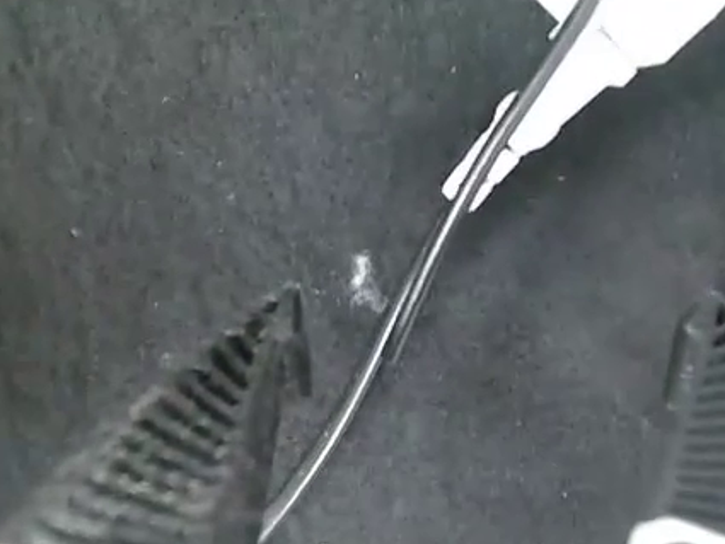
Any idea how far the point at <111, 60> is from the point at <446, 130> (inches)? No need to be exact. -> It's about 3 in.
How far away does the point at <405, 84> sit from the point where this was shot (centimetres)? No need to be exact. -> The point at <405, 84> sits about 15 cm away.
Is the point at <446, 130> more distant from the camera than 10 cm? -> yes
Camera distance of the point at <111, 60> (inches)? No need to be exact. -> Its depth is about 6 in.
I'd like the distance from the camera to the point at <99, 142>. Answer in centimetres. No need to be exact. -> Somewhere near 16 cm.
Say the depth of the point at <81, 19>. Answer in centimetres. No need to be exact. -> The camera is 15 cm from the point at <81, 19>.
